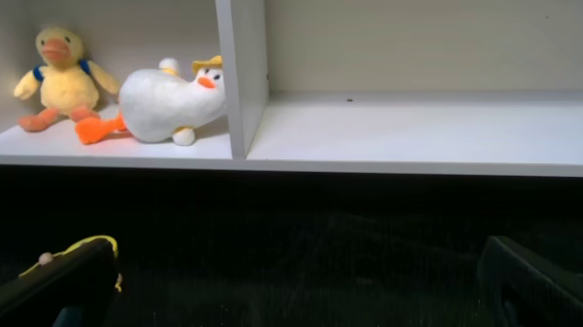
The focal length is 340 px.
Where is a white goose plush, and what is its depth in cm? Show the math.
Location: (169, 105)
Edges: (147, 69), (152, 141)
Size in the image = sqrt((152 - 147)^2 + (141 - 69)^2) = 72 px
True size: about 7.4 cm
Depth = focal length * true size / size in the image = 340 * 7.4 / 72 = 34.9 cm
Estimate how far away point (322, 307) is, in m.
0.28
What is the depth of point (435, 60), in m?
0.46
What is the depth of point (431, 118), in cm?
39.4
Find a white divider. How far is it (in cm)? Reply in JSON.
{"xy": [235, 30], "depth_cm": 28.1}
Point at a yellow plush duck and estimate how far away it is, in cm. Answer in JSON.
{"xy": [62, 76], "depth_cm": 41.4}
